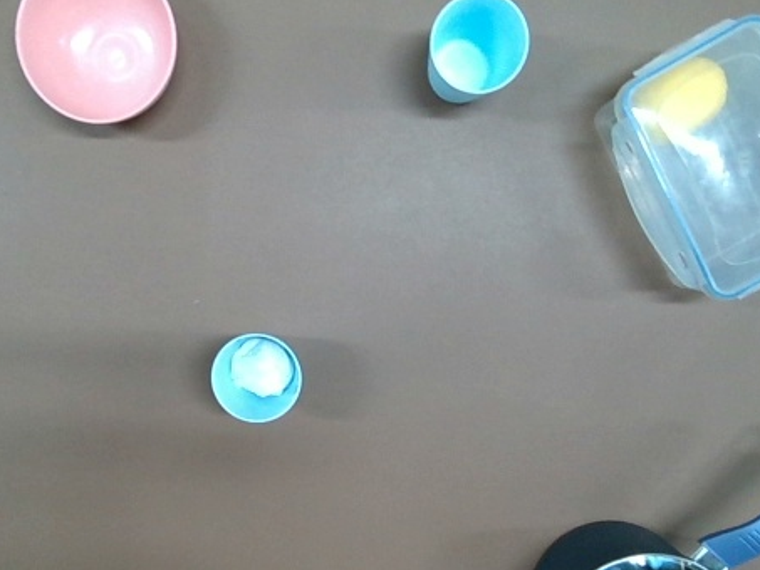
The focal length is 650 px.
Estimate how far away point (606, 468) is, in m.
0.641
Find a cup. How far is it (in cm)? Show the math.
Position in the image: (477, 44)
Edges: (430, 46), (527, 46)
Span in the image = 527 − 430 = 97 px
Physical span ≈ 8.1 cm
Depth = focal length × physical span ÷ span in the image = 650 × 8.1 ÷ 97 = 54.3 cm
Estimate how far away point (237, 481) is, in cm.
65.3
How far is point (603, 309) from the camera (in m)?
0.614
